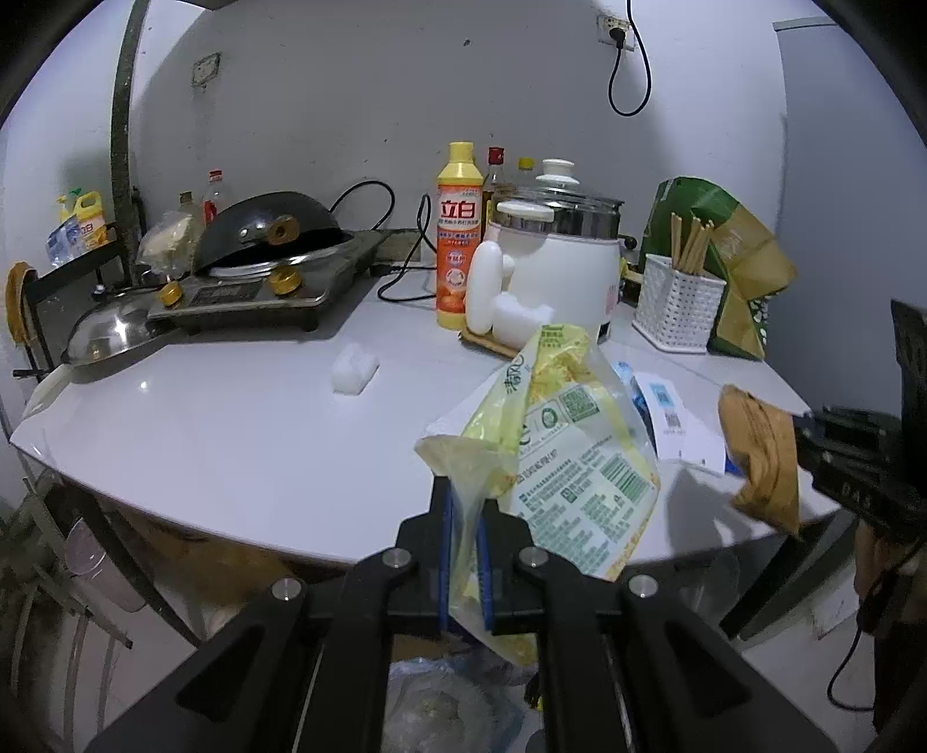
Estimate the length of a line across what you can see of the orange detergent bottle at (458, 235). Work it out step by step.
Actual size ~ 5.3 cm
Opposite edges: (436, 235), (482, 236)
Apparent size = sqrt((482 - 436)**2 + (236 - 235)**2) = 46 px
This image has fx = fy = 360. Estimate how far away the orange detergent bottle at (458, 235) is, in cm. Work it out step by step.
Distance from the camera = focal length * actual size / apparent size = 360 * 5.3 / 46 = 41.5 cm
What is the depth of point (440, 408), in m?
0.319
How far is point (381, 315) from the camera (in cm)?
49.3
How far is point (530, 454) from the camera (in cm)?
14.5
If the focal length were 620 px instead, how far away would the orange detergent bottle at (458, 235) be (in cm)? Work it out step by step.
Distance from the camera = focal length * actual size / apparent size = 620 * 5.3 / 46 = 71.4 cm
